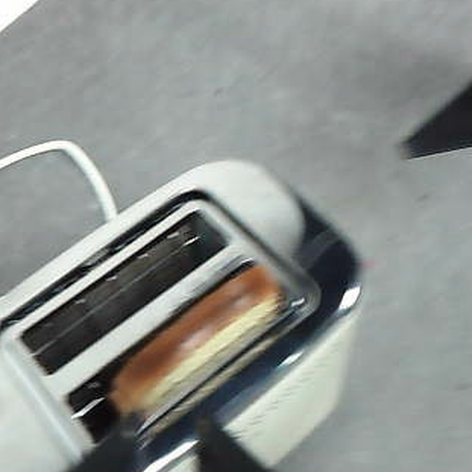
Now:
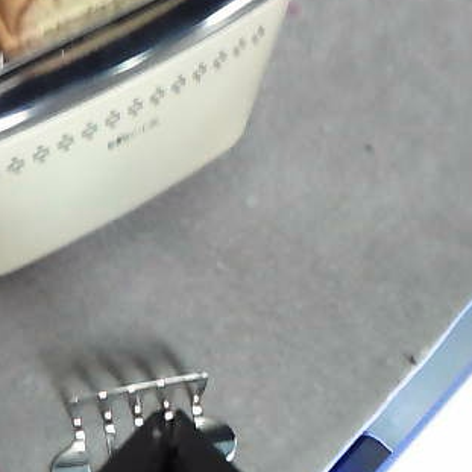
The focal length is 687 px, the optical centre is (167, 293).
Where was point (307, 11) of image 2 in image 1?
[380, 264]
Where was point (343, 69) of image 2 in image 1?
[423, 313]
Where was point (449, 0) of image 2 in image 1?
out of view
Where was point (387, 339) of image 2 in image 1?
out of view
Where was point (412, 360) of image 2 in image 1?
out of view
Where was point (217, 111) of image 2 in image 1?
[313, 400]
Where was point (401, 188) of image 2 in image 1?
out of view
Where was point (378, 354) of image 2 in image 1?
out of view
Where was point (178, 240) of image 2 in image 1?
out of view
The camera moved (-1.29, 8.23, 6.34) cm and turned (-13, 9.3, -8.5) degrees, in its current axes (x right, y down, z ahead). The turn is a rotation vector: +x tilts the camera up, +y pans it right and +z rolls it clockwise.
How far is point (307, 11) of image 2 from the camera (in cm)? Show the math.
Same point in image 1: (380, 264)
Lens distortion: small
Corrected for the turn = (380, 264) rotated by (13, -9.3, 8.5) degrees = (281, 132)
Disparity in y = 132 - 11 = 121 px
Pixels from centre = 132 - 293 = -161 px
Depth = (focal length * move down - pixels from centre * move ahead) / disparity = (687 * 8.23 - (-161) * 6.34) / 121 = (5654.01 - (-1020.74)) / 121 = 6674.75 / 121 = 55.2 cm
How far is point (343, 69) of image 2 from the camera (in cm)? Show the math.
Same point in image 1: (423, 313)
Lens distortion: small
Corrected for the turn = (423, 313) rotated by (13, -9.3, 8.5) degrees = (311, 187)
Disparity in y = 187 - 69 = 118 px
Pixels from centre = 187 - 293 = -106 px
Depth = (focal length * move down - pixels from centre * move ahead) / disparity = (687 * 8.23 - (-106) * 6.34) / 118 = (5654.01 - (-672.04)) / 118 = 6326.05 / 118 = 53.6 cm
